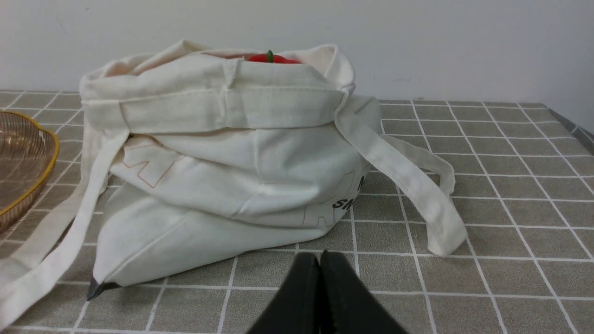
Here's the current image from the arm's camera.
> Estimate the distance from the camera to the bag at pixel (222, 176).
~28.4 cm
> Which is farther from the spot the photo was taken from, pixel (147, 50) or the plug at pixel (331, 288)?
not visible
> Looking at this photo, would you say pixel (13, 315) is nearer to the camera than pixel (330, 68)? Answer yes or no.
yes
